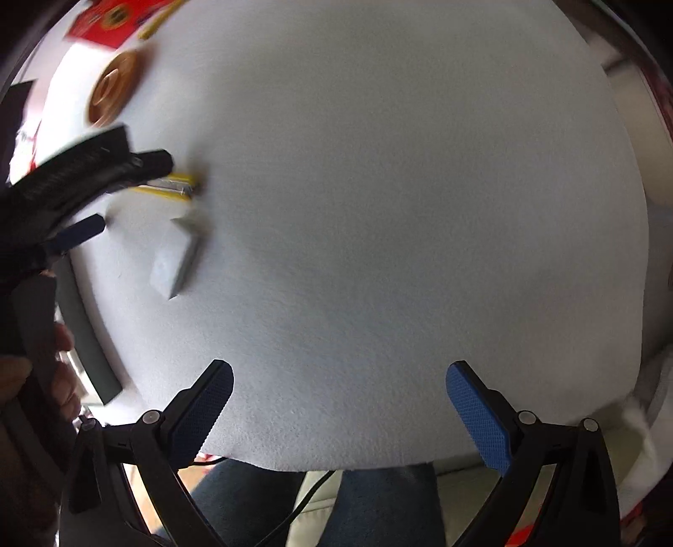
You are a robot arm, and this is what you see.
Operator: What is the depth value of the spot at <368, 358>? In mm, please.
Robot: 148 mm
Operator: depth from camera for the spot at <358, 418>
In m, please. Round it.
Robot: 0.16 m
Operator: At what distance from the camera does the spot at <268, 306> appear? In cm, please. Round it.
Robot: 15 cm
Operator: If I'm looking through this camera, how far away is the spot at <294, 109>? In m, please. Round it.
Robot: 0.12 m
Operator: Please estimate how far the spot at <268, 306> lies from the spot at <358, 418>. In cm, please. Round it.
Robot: 10 cm
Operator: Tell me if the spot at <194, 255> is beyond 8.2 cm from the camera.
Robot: Yes
